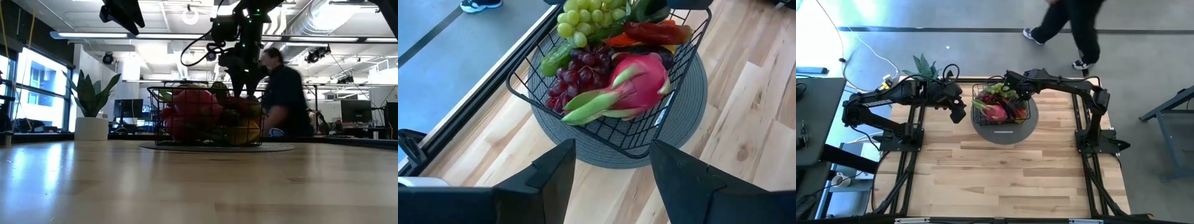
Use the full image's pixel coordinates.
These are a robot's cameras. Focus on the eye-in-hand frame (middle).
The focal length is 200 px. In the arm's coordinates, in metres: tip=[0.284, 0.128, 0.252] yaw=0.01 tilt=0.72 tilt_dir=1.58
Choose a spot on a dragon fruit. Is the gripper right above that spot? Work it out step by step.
Dragon fruit: pixel (637, 84)
Spot straight below the gripper: (605, 178)
Offset right in the picture ≈ 0.042 m
Offset up in the picture ≈ 0.111 m
Picture right, in the arm's axes = (cos(yaw), sin(yaw)) = (cos(0.01), sin(0.01)) = (1.000, 0.010)
Picture up, in the arm's axes = (-sin(yaw), cos(yaw)) = (-0.010, 1.000)
Move = offset right × picture right + offset up × picture up = 0.042 × (1.000, 0.010) + 0.111 × (-0.010, 1.000) = (0.041, 0.111) m
New position = tip + move = (0.284, 0.128) + (0.041, 0.111) = (0.325, 0.239) m
Length of the move = √(0.041² + 0.111²) = 0.118 m
Lined up (within 0.02 m)? 0.118 ≥ 0.02, so no
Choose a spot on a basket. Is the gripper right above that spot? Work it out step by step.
Basket: pixel (603, 127)
Spot straight below the gripper: (605, 178)
Offset right in the picture ≈ -0.001 m
Offset up in the picture ≈ 0.093 m
Picture right, in the arm's axes = (cos(yaw), sin(yaw)) = (cos(0.01), sin(0.01)) = (1.000, 0.010)
Picture up, in the arm's axes = (-sin(yaw), cos(yaw)) = (-0.010, 1.000)
Move = offset right × picture right + offset up × picture up = -0.001 × (1.000, 0.010) + 0.093 × (-0.010, 1.000) = (-0.002, 0.093) m
New position = tip + move = (0.284, 0.128) + (-0.002, 0.093) = (0.282, 0.221) m
Length of the move = √((-0.002)² + 0.093²) = 0.093 m
Lined up (within 0.02 m)? 0.093 ≥ 0.02, so no
